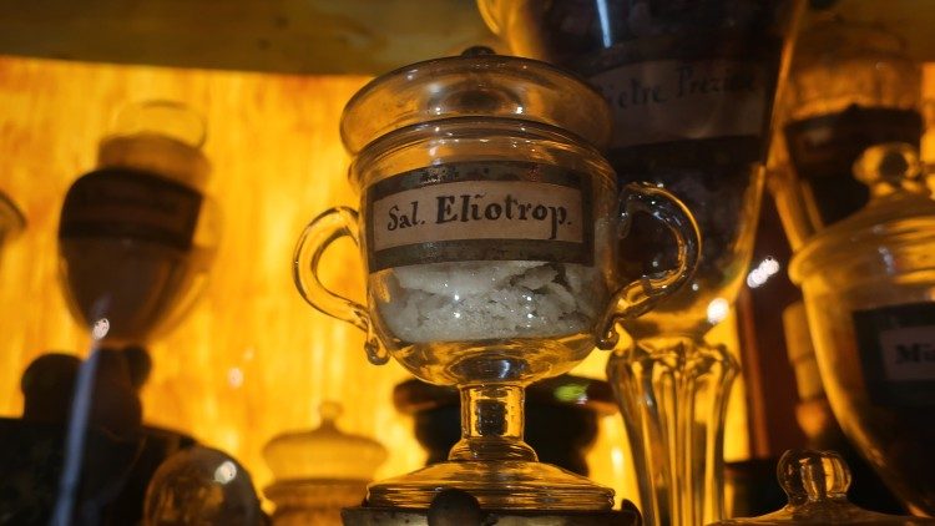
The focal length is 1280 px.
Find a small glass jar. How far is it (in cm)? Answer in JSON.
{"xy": [141, 223], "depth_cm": 83.4}
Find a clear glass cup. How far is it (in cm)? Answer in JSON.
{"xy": [489, 257], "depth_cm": 56.0}
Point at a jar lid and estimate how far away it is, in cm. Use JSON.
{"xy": [475, 97], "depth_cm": 61.5}
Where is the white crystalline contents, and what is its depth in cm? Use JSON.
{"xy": [488, 299], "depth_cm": 56.4}
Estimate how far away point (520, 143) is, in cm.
58.5
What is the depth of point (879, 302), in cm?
67.2
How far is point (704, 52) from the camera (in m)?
0.691
